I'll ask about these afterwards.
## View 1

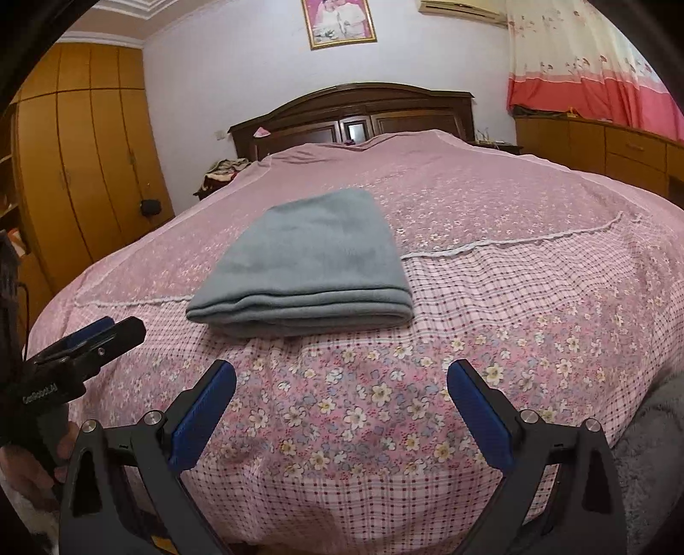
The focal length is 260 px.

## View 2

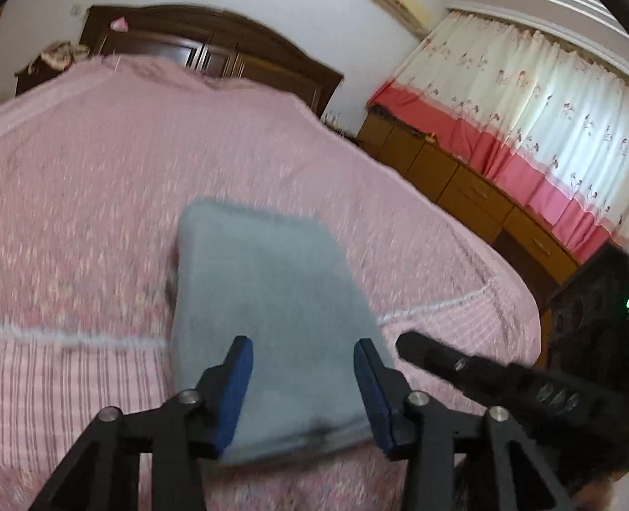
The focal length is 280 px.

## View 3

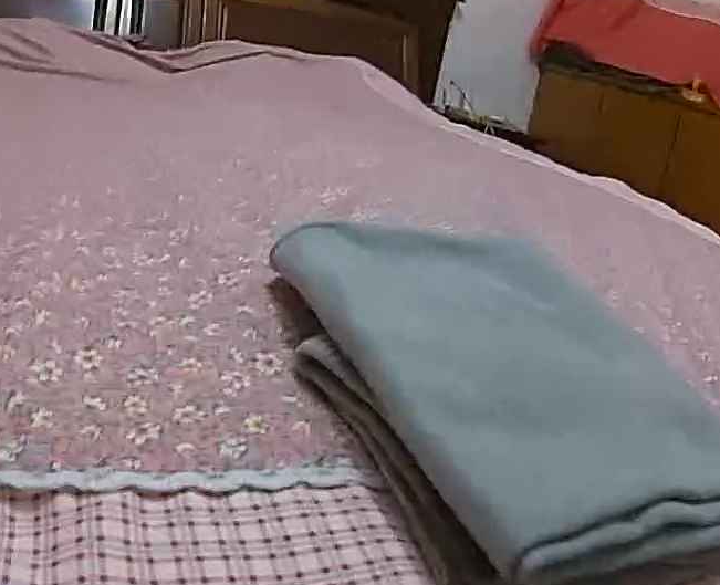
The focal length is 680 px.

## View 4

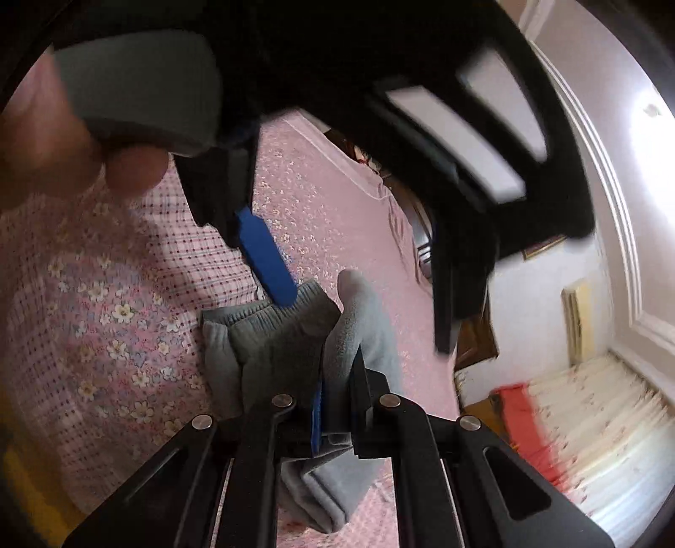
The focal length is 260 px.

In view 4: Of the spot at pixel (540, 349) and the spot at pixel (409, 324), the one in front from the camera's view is the spot at pixel (409, 324).
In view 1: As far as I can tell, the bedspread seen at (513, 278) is 18.3 centimetres from the camera.
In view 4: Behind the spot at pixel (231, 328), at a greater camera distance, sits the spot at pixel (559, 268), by 190.7 centimetres.
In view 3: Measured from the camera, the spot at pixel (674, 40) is 250.7 centimetres away.
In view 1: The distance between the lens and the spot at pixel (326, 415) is 13.1 centimetres.
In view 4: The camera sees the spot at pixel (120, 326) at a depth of 10.1 centimetres.
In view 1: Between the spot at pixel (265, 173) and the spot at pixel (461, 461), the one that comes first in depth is the spot at pixel (461, 461).
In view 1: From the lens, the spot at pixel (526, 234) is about 24.0 centimetres away.
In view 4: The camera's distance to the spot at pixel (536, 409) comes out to 198.3 centimetres.
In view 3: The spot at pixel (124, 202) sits 44.0 centimetres from the camera.
